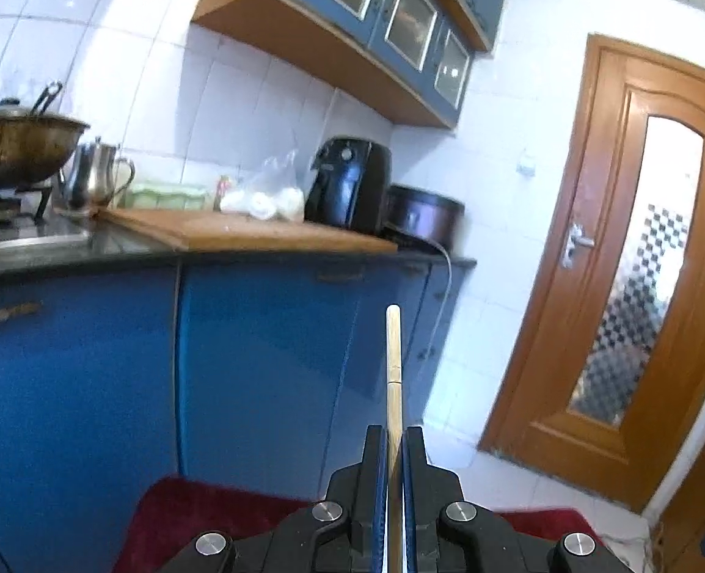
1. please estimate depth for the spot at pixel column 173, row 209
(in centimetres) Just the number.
81.6
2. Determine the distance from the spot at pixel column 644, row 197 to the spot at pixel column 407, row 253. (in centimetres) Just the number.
99.3
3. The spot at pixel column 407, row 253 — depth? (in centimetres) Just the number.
100.9
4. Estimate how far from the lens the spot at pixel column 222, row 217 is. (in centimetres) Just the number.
78.9
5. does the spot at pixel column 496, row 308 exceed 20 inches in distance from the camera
yes
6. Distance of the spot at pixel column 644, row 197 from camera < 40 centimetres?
no
